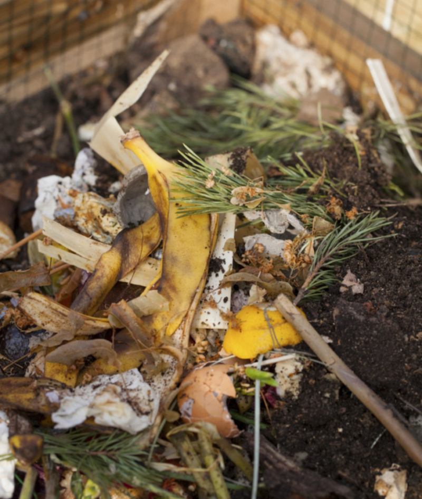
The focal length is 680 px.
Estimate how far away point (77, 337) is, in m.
0.53
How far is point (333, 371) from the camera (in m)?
0.51
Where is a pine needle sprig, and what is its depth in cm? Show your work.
Position in the image: (226, 186)
Edges: (174, 180), (324, 209)
Size in pixels = sqrt((324 - 174)^2 + (209 - 180)^2) = 153 px
Actual size: about 12.7 cm
Depth = focal length * actual size / size in pixels = 680 * 12.7 / 153 = 56.4 cm
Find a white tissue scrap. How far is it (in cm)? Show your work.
Position in the image: (110, 403)
Edges: (52, 414), (159, 398)
Size in pixels = sqrt((159 - 52)^2 + (414 - 398)^2) = 108 px
Actual size: about 7.9 cm
Depth = focal length * actual size / size in pixels = 680 * 7.9 / 108 = 49.7 cm
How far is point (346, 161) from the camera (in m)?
0.65
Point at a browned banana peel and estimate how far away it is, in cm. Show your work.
Position in the image: (175, 241)
Edges: (137, 132), (179, 325)
Size in pixels = sqrt((179 - 137)^2 + (325 - 132)^2) = 198 px
Actual size: about 16.2 cm
Depth = focal length * actual size / size in pixels = 680 * 16.2 / 198 = 55.6 cm
